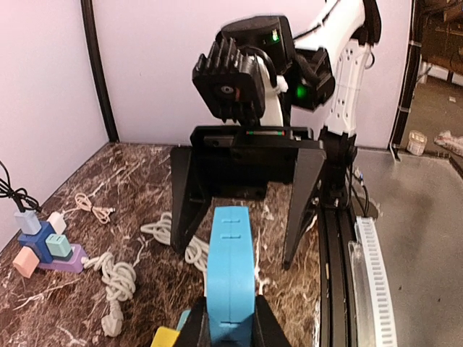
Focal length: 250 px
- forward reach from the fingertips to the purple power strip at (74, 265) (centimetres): 21.7
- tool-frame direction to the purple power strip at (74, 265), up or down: down
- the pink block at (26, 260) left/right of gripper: left
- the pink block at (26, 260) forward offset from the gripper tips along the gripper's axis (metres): 0.170
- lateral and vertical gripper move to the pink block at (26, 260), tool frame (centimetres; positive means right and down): [-36.0, 18.5]
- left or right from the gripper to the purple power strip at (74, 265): left
